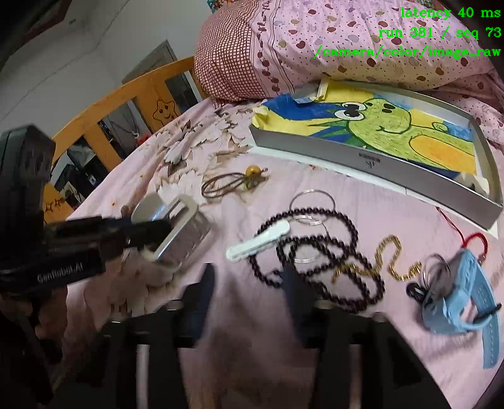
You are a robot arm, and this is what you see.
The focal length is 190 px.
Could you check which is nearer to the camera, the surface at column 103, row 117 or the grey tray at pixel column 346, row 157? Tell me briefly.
The closer one is the grey tray at pixel column 346, row 157.
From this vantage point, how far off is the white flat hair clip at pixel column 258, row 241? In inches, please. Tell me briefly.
Roughly 6.3 inches.
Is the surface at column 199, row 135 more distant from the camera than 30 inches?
No
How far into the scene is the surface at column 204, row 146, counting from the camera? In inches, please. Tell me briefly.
13.3 inches, roughly.
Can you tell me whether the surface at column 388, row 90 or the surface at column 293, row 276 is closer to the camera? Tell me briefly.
The surface at column 293, row 276 is closest.
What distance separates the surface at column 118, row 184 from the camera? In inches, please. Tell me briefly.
Roughly 13.9 inches from the viewpoint.
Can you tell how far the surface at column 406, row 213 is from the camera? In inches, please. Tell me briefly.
The camera is 5.1 inches from the surface at column 406, row 213.
